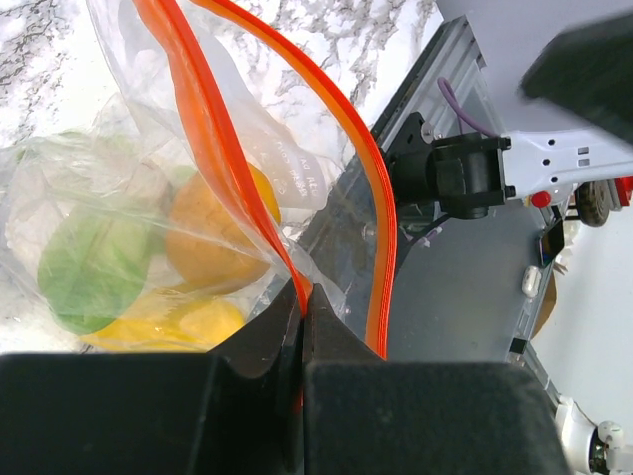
Operator: Which one is more in the foreground, point (356, 182) or point (571, 379)?
Robot: point (356, 182)
Operator: Which one is more in the foreground, point (422, 336) or point (124, 264)?
Robot: point (124, 264)
Operator: Which one is more in the foreground, point (258, 62) or point (476, 312)?
Robot: point (258, 62)
Operator: Where along the depth axis is point (128, 280), counting from the camera (cm)? Round it.
Robot: 21
